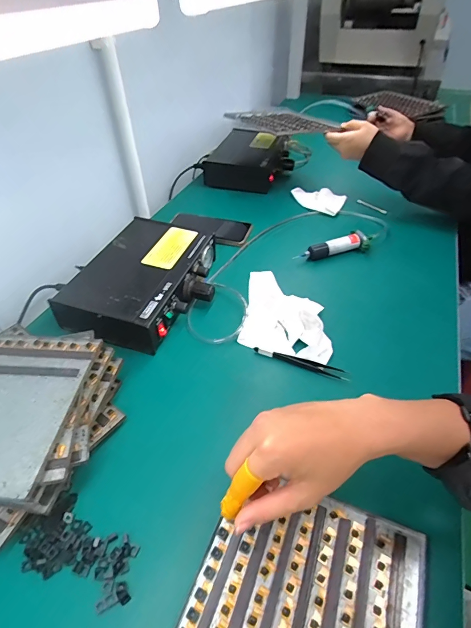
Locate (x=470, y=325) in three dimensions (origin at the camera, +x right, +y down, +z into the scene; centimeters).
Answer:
(48.3, 2.4, 74.8)

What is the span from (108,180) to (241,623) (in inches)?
28.87

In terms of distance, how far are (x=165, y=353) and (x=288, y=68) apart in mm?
1298

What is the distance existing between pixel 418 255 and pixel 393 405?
1.504 feet

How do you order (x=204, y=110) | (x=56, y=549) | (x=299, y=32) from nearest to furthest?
1. (x=56, y=549)
2. (x=204, y=110)
3. (x=299, y=32)

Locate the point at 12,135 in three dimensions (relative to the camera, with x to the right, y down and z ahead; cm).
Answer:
(-36.8, -29.5, 60.3)

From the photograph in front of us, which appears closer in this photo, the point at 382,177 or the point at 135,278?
the point at 135,278

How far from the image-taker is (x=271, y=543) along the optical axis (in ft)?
1.097

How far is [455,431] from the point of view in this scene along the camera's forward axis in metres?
0.294

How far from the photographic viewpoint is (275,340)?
505mm

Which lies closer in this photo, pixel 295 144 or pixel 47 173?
pixel 47 173

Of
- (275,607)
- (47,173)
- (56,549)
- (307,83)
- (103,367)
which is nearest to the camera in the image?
(275,607)

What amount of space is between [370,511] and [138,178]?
2.368ft

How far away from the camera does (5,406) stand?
37.9 centimetres

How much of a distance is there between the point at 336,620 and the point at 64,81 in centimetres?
80.7

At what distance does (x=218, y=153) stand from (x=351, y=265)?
0.562 m

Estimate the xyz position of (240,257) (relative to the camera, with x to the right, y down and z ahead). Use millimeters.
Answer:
(11, -115, 743)

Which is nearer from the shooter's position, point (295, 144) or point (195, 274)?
point (195, 274)

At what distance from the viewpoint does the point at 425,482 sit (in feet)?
1.176

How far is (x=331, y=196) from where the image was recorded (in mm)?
833

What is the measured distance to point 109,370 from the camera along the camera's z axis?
450mm

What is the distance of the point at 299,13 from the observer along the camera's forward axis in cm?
114.5

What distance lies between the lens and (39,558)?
1.071 feet
